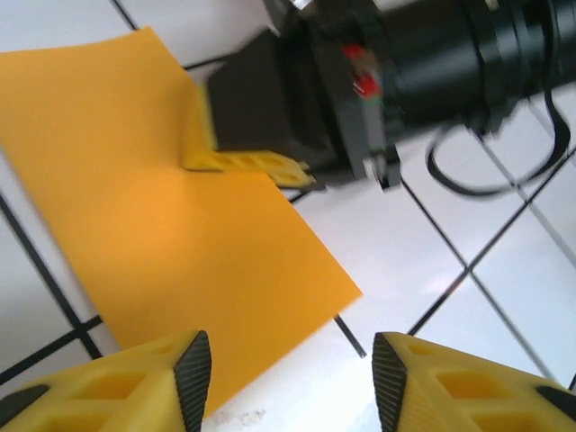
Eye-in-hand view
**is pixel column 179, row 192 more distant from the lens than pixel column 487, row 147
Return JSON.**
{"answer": false}

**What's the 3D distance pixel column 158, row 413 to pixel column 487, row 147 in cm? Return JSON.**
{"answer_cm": 30.8}

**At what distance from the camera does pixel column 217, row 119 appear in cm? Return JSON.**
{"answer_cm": 14.8}

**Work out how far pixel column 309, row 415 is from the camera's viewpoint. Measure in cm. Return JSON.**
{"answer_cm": 16.4}

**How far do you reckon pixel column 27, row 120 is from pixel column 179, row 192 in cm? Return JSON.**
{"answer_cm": 7.6}

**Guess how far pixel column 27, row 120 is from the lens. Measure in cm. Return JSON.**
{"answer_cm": 16.3}

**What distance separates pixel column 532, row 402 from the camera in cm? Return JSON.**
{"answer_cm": 5.9}

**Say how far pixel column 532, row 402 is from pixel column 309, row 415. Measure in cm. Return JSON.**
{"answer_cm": 12.5}

